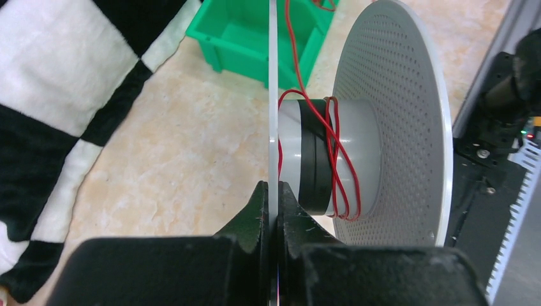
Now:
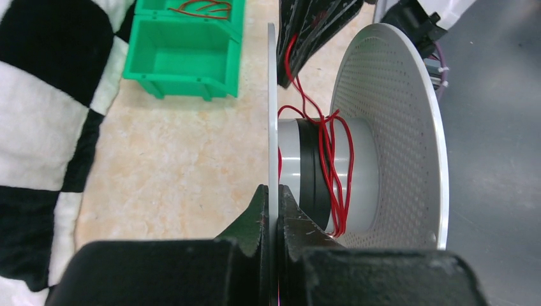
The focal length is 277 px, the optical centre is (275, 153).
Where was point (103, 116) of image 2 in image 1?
[151, 73]
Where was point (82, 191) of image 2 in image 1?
[103, 146]
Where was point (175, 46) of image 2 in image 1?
[250, 21]
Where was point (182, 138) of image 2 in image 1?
[227, 121]
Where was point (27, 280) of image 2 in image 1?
[9, 226]
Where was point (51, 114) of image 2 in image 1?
[96, 49]
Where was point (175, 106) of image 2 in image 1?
[230, 84]
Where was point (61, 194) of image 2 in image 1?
[79, 141]
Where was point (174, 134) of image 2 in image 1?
[219, 115]
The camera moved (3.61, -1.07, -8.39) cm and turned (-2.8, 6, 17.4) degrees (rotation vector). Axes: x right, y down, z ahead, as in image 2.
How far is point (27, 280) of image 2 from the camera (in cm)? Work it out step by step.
Same point in image 1: (9, 226)
Lens distortion: small
Without the rotation = (9, 226) rotated by (2.8, -6, -17.4) degrees = (-10, 306)
Disparity in x = -10 - 27 = -37 px
Pixels from centre = -10 - 275 = -285 px
Depth = (focal length * move right - pixels from centre * move ahead) / disparity = (277 * 3.61 - (-285) * (-8.39)) / (-37) = (999.97 - 2391.15) / (-37) = -1391.18 / (-37) = 37.6 cm
